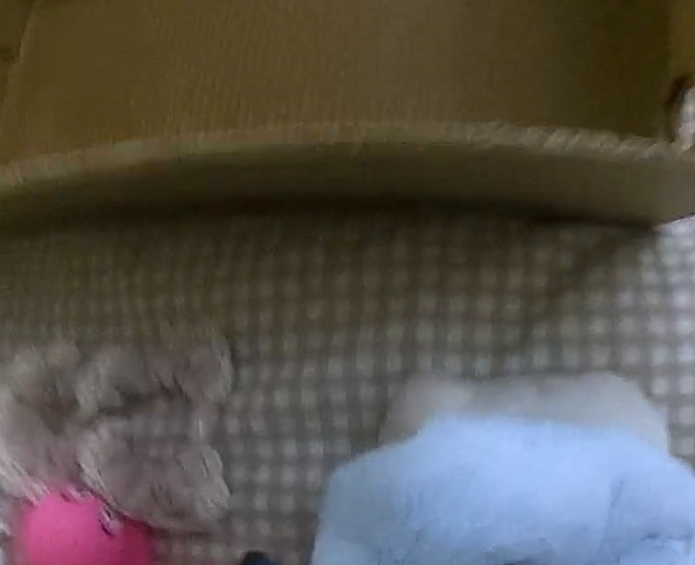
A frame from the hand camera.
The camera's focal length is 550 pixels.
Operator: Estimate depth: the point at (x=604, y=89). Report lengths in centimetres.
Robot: 16.3 cm.
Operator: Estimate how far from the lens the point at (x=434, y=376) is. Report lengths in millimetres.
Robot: Its depth is about 127 mm.
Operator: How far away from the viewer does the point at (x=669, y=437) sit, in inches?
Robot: I'd estimate 4.3 in.
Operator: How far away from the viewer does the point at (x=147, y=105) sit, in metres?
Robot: Maybe 0.201 m.
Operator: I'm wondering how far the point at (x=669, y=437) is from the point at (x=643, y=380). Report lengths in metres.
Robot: That's roughly 0.016 m.
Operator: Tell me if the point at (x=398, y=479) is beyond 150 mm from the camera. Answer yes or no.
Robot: no
